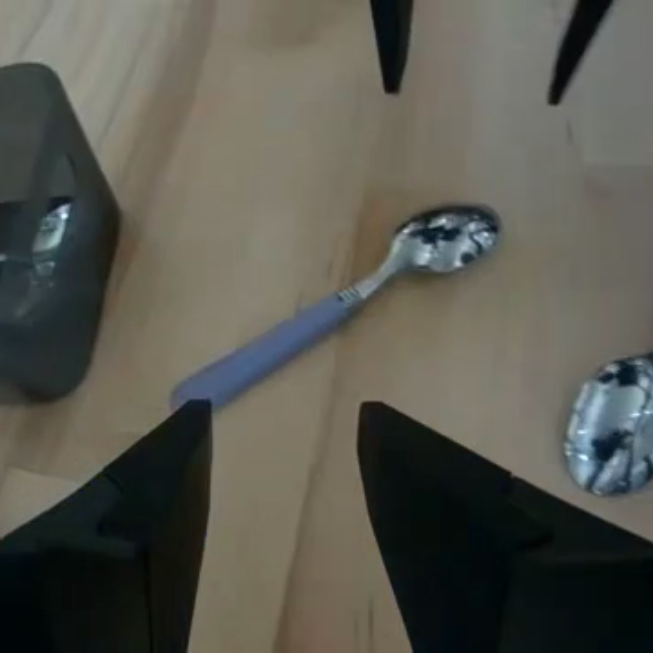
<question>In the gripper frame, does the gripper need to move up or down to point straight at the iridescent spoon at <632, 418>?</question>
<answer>down</answer>
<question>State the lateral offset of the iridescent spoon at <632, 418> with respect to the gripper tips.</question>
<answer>right: 13 centimeters</answer>
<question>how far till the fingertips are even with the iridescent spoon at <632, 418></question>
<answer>approximately 9 centimeters</answer>
